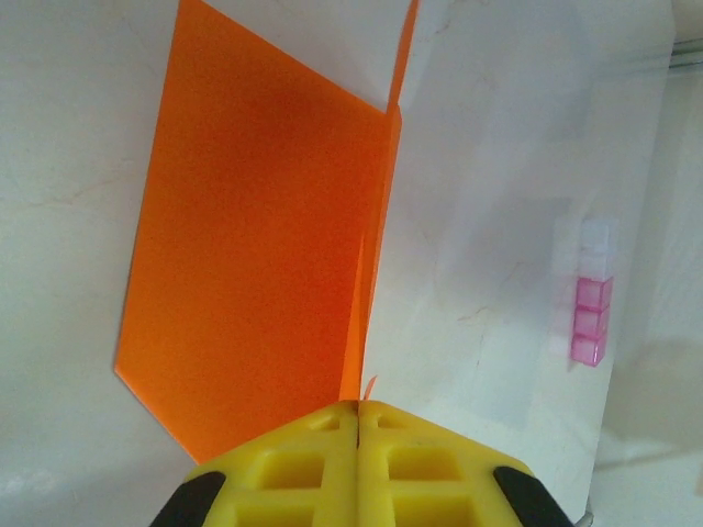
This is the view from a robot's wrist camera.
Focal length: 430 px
side-to-side offset of the pink block near (590, 318) from fingertips
(in cm) Just the number. Positive means right.
Answer: 22.4
How far forward is the pink block near (590, 318), measured from the fingertips along where the gripper points? (in cm) Just the number.
Answer: 27.8
